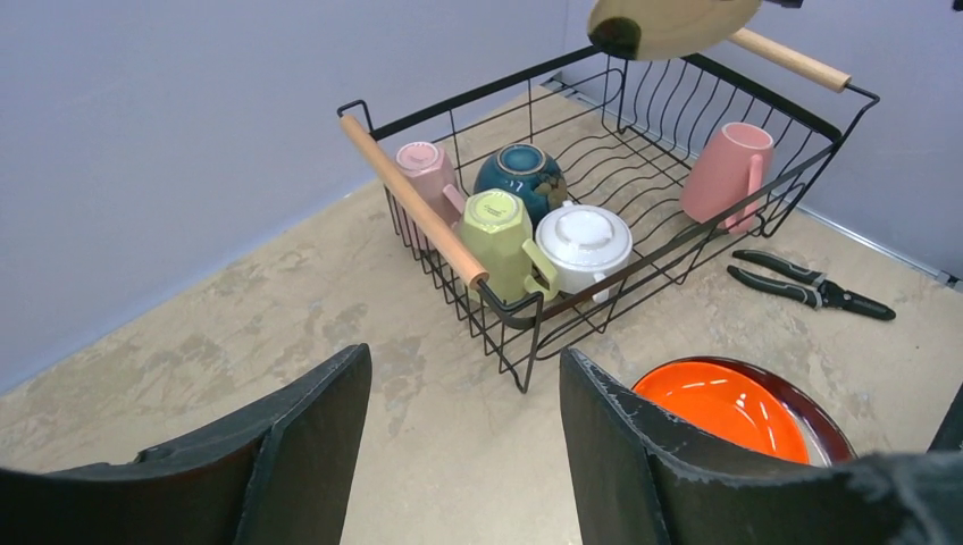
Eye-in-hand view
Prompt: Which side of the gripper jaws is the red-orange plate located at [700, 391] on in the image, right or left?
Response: right

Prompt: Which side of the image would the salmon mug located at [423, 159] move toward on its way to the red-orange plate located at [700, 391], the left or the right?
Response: right

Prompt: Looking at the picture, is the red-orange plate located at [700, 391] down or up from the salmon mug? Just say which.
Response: down

